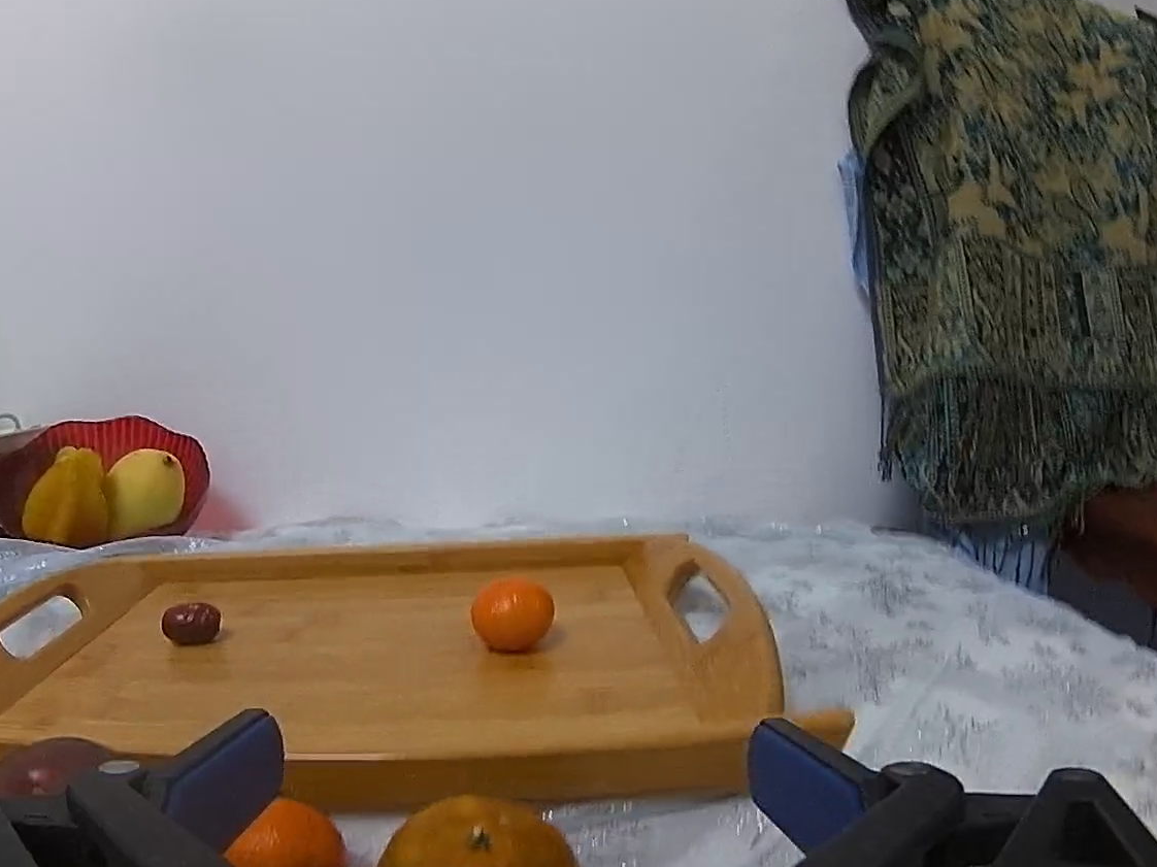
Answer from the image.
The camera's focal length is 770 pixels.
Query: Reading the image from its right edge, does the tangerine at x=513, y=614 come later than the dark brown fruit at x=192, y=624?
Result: no
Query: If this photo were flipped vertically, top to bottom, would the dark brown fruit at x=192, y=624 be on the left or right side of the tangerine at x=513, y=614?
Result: left
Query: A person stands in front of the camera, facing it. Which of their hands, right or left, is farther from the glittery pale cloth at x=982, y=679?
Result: right
